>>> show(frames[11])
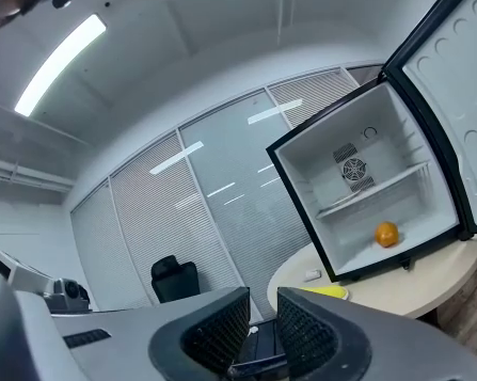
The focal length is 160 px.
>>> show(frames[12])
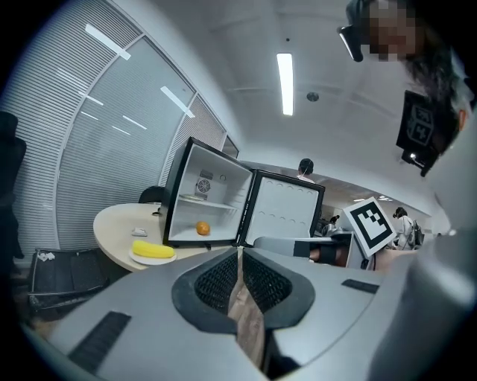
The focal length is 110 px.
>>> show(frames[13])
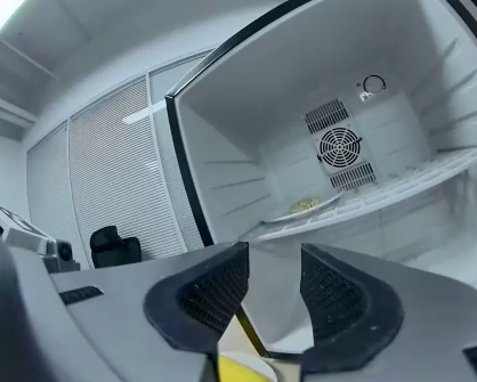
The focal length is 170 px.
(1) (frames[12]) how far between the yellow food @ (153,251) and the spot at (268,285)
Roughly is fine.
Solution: 0.4 m.
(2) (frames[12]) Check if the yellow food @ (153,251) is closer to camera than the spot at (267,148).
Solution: Yep.
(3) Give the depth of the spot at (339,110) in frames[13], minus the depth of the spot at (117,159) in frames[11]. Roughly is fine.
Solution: -1.7 m.
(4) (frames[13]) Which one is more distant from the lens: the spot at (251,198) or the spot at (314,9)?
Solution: The spot at (251,198).
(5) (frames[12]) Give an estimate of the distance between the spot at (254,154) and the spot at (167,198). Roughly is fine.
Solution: 2.9 m.
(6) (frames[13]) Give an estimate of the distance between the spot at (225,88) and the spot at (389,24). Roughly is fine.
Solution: 0.3 m.
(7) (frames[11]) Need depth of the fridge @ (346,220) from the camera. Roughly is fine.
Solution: 0.5 m.
